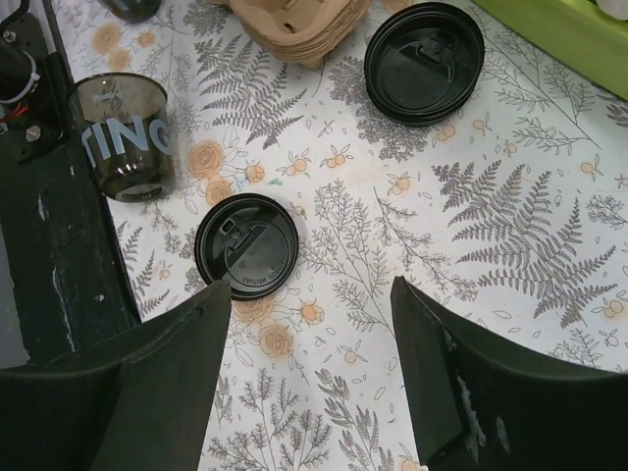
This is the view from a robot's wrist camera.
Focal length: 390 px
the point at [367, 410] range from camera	11.7 inches
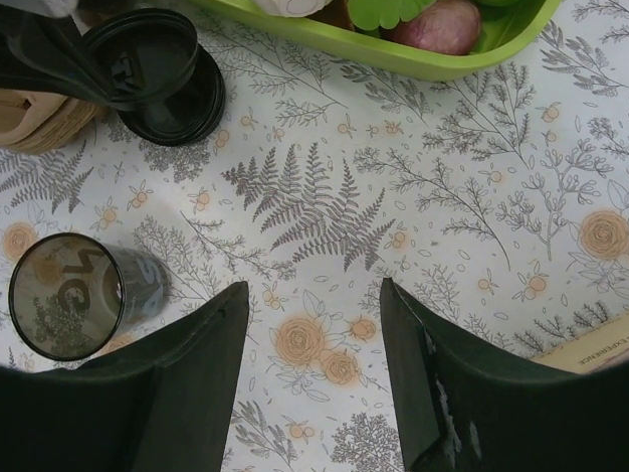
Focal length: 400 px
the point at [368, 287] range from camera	13.2 inches
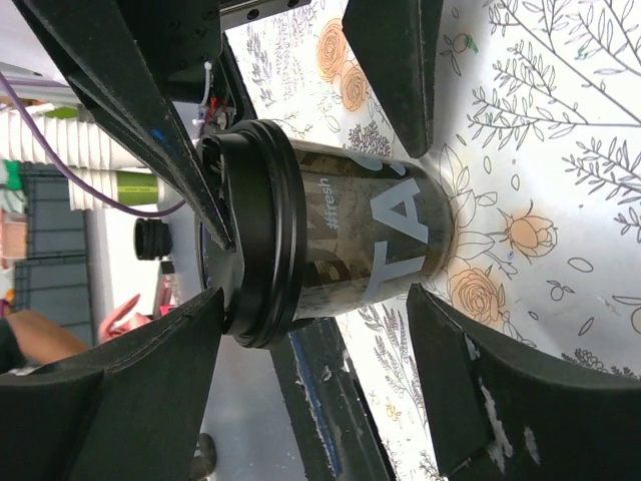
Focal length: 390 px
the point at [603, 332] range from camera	5.2 inches
